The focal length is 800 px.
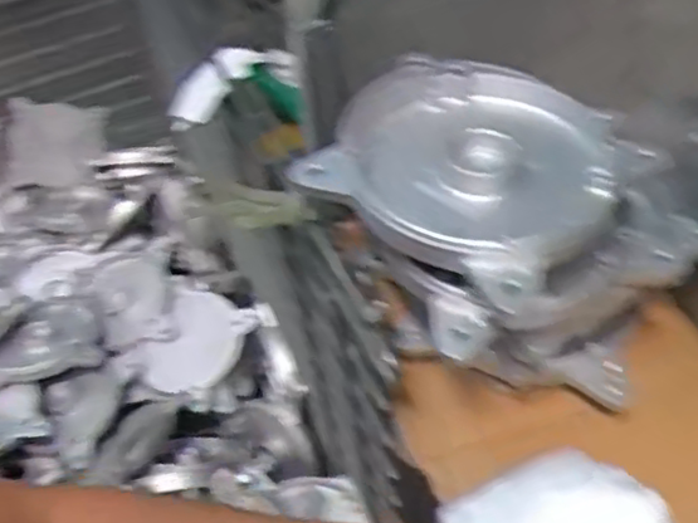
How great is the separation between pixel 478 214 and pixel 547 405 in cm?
14.8

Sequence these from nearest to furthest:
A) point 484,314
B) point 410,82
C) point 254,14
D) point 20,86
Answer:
point 484,314 → point 410,82 → point 20,86 → point 254,14

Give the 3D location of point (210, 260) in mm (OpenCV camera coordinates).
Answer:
(-207, -1, 1206)

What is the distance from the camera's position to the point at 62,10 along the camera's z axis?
1.206 meters

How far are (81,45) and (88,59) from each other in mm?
23

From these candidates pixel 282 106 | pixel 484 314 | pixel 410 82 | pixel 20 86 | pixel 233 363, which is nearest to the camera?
pixel 484 314

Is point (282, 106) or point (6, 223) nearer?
point (282, 106)

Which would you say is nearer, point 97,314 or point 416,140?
point 416,140

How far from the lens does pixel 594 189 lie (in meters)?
0.418

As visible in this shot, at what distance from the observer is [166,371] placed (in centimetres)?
104.2

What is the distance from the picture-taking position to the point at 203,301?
1035mm

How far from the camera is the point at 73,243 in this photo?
1209 mm

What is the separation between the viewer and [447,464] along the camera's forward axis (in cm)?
48.6

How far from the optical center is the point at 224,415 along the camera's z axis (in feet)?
3.314

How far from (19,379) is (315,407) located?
0.352 meters

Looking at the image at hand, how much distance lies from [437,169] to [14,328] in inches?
30.02

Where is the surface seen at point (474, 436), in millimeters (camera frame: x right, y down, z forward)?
(76, 106, 493)

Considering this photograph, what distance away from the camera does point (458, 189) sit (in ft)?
1.384

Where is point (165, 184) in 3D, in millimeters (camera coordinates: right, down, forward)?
(-274, -116, 1198)

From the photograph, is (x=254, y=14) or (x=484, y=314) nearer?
(x=484, y=314)

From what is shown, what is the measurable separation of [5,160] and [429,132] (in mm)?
1047

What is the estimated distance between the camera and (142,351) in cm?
103.6

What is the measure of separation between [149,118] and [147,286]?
0.411 m
